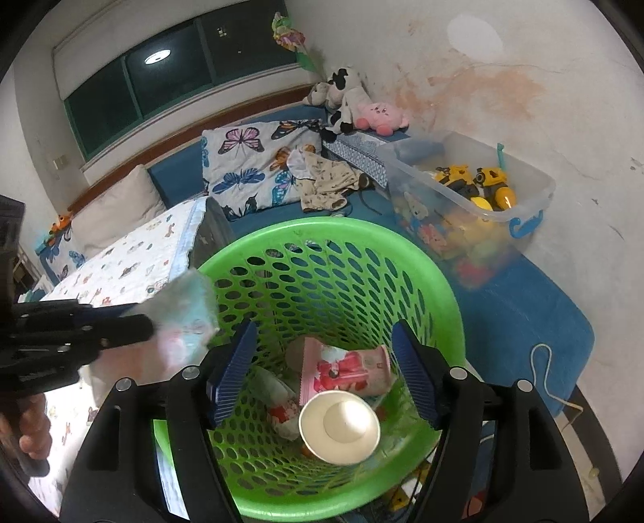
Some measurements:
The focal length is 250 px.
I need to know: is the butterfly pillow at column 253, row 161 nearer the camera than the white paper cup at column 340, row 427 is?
no
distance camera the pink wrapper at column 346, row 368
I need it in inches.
Maybe 10.4 in.
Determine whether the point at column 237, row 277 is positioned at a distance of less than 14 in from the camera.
yes
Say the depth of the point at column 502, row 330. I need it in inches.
About 16.9 in from the camera.
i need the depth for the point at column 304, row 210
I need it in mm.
Estimated at 922 mm.
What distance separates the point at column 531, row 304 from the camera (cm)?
Estimated at 44.3 cm.
